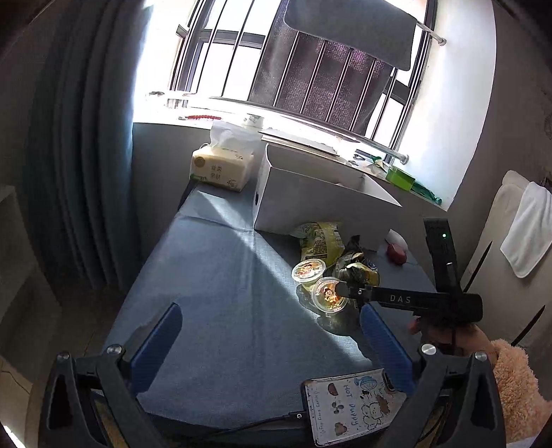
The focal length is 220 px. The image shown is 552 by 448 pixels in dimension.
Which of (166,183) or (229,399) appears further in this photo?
(166,183)

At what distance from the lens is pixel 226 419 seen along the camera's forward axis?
0.123 metres

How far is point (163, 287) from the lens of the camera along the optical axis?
0.227 m

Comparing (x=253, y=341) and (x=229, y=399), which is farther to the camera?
(x=253, y=341)

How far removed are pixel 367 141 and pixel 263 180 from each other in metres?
0.837

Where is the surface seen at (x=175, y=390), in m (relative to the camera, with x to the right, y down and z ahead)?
(-0.088, 0.144, 0.132)

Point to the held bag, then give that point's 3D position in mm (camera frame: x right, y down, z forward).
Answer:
[358, 270], at (101, 55, 248)

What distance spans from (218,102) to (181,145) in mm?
503

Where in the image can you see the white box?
(312,194)

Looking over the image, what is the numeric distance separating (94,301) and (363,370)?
932 millimetres

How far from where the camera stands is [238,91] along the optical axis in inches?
33.78

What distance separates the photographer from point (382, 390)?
0.164 metres

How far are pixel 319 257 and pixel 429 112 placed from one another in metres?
1.088

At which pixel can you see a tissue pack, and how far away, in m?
(222, 167), 0.475 m

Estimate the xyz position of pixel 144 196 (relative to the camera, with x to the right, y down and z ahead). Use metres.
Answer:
(-0.426, -0.097, 0.609)

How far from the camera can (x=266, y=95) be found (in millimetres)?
875

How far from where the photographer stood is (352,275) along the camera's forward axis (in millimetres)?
248

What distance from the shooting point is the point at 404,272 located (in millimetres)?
413

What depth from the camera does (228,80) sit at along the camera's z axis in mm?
823

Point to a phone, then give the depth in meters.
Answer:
[354,405], 0.147 meters

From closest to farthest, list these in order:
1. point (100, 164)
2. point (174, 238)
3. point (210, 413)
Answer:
1. point (210, 413)
2. point (174, 238)
3. point (100, 164)
